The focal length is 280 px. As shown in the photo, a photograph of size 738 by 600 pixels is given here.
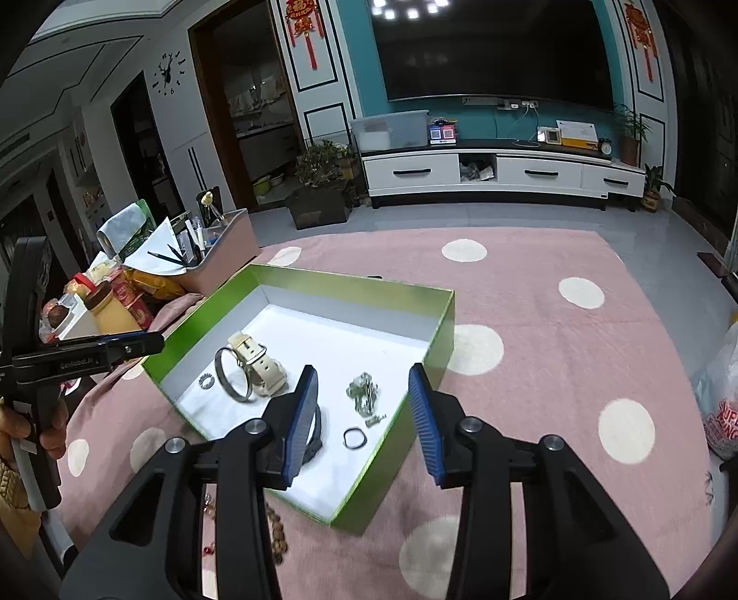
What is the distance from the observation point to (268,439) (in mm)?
74

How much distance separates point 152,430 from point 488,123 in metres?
2.189

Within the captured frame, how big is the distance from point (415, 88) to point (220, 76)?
1.943m

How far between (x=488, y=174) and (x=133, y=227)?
1.819 m

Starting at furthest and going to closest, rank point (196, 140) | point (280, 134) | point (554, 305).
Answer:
point (280, 134) > point (196, 140) > point (554, 305)

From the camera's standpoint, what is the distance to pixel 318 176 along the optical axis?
185.2 centimetres

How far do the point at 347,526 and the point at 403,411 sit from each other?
82 mm

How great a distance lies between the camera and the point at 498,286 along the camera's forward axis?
0.344 metres

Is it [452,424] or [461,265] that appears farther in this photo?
[461,265]

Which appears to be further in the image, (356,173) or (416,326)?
(356,173)

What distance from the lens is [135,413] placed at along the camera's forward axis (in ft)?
0.896

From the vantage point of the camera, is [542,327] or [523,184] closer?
[542,327]

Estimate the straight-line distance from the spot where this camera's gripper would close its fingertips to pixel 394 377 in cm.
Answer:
14.6

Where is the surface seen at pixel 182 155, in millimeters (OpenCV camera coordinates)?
(-1882, -1484, 2203)

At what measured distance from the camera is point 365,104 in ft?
5.482

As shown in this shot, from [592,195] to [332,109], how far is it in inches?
75.35

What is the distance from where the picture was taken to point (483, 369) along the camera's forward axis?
0.832 feet

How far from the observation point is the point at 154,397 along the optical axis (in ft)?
0.966

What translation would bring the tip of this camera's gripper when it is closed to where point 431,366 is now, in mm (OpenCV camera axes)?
(50, 14, 80)

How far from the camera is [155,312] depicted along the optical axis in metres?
0.473

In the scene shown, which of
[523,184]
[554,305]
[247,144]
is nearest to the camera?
[554,305]

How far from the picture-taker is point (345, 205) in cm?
173.1

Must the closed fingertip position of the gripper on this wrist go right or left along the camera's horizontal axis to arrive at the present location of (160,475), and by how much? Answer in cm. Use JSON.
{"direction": "left", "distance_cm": 5.8}

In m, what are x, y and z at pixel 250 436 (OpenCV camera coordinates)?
(-0.034, 0.040, 0.072)

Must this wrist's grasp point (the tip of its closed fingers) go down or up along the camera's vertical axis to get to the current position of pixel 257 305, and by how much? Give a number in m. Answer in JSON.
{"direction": "up", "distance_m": 0.029}

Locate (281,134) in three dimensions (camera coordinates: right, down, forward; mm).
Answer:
(-1115, -2195, 3201)

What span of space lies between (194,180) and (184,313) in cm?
272.2
